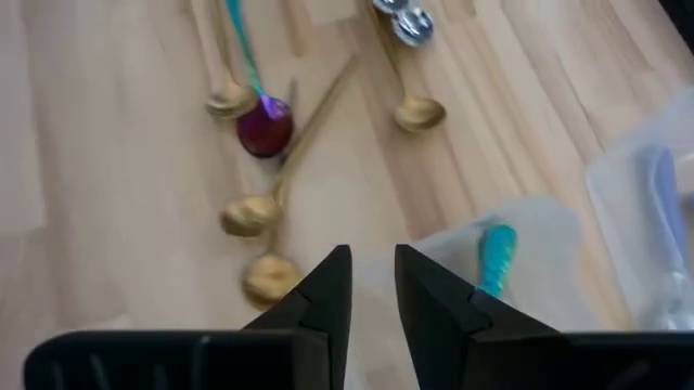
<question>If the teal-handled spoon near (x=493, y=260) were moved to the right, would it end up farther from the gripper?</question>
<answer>yes</answer>
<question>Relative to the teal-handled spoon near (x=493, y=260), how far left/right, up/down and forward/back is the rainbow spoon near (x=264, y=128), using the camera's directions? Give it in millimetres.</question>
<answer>left by 144 millimeters, up by 86 millimeters, forward by 46 millimeters</answer>
